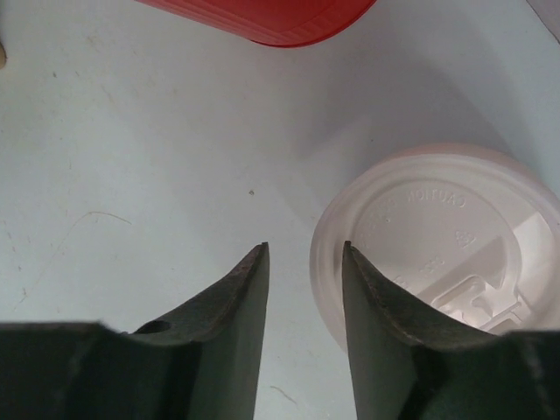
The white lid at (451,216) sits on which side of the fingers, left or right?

Right, that's it.

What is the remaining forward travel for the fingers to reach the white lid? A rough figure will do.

Still 6 mm.

